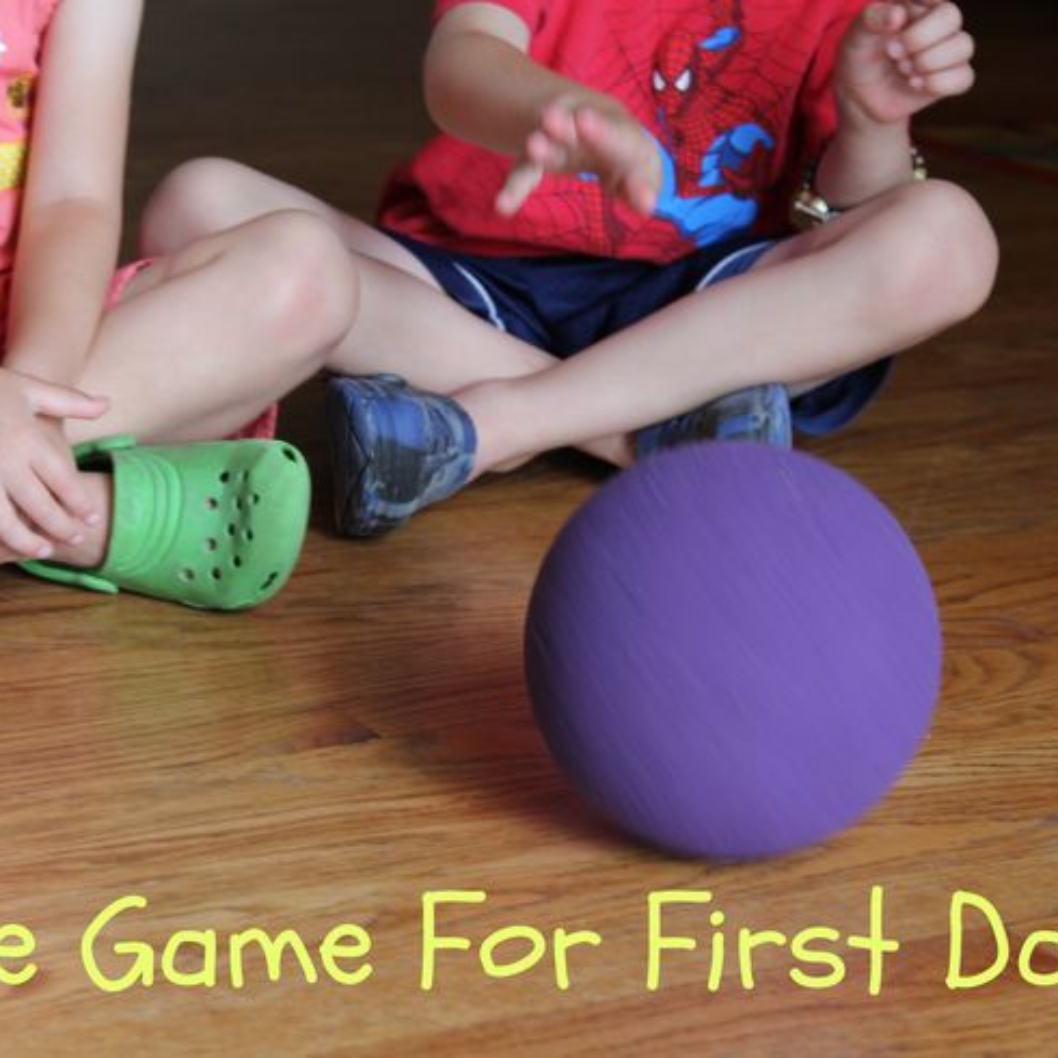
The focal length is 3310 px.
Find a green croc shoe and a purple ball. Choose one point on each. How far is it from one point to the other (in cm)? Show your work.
Green croc shoe: pixel (197, 521), depth ~ 187.6 cm
Purple ball: pixel (733, 650), depth ~ 154.6 cm
Offset across the image ~ 28.3 cm
Depth offset = 187.6 - 154.6 = 33.0 cm
Total distance = sqrt(offset across the image**2 + depth offset**2) = sqrt(28.3**2 + 33.0**2) = 43.5 cm
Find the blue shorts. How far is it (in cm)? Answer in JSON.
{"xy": [616, 305], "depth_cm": 220.6}
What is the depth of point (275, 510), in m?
1.858
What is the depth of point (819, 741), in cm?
155.0
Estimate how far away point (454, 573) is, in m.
1.966
